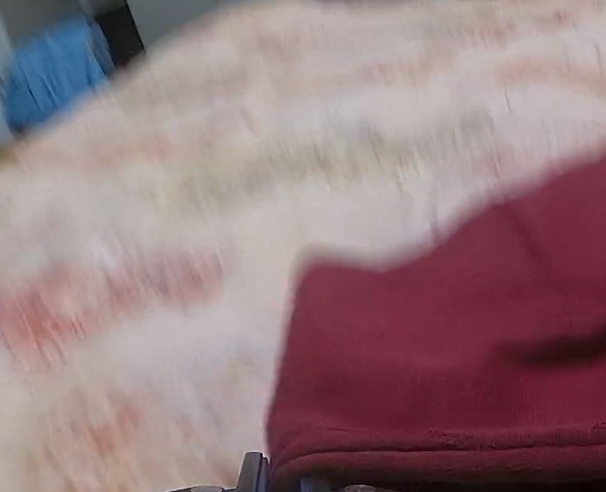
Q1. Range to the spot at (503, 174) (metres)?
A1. Around 0.375 metres.

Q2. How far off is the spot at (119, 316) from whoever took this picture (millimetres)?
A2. The spot at (119, 316) sits about 331 millimetres away.

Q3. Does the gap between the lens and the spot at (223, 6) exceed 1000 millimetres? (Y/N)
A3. Y.

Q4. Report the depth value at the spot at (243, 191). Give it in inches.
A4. 18.0 inches or so.

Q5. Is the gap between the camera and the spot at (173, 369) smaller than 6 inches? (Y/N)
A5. N.

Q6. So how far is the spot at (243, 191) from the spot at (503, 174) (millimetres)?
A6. Estimated: 201 millimetres.

